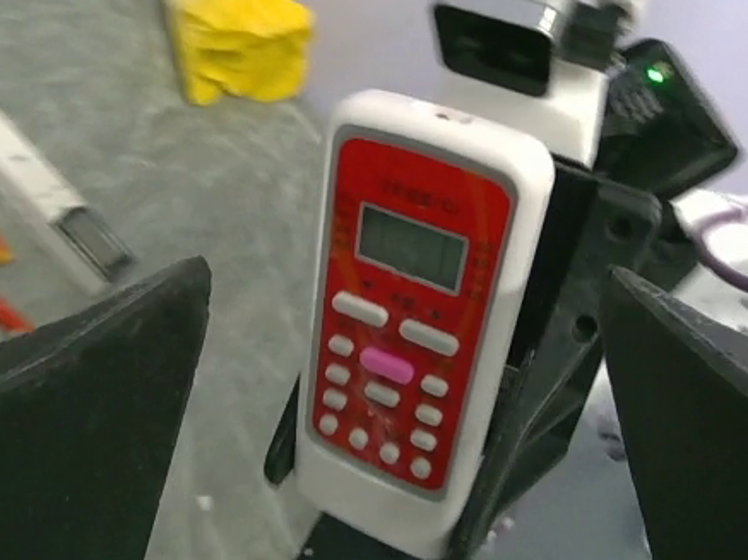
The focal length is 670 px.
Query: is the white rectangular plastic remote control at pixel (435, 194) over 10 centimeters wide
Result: No.
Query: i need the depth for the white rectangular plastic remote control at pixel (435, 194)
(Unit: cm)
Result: 14.7
